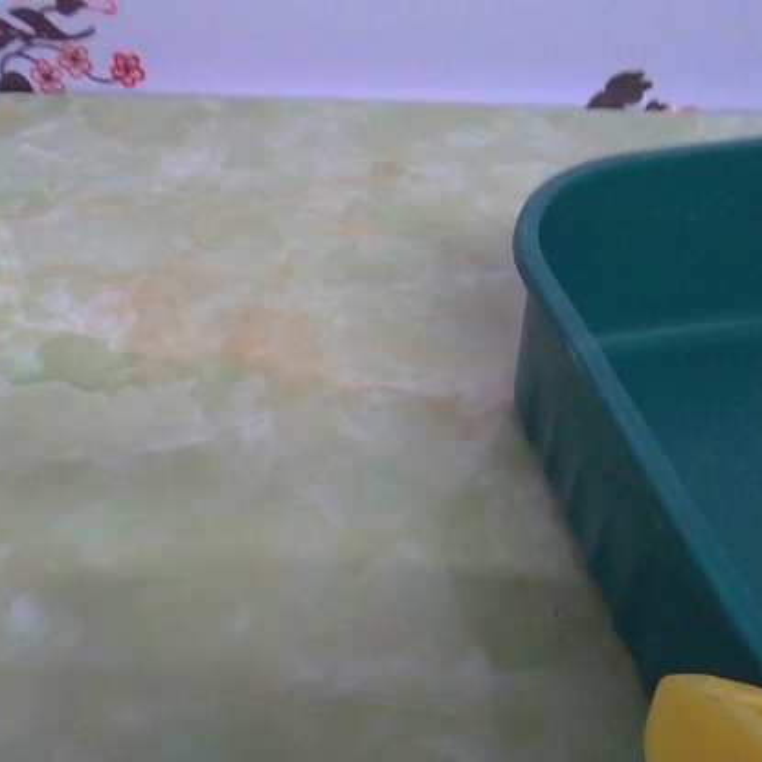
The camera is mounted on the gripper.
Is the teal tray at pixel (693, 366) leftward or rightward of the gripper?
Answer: right
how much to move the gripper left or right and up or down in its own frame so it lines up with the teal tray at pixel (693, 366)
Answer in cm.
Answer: right: 13.1, down: 2.1
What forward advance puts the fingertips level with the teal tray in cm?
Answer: 15.0
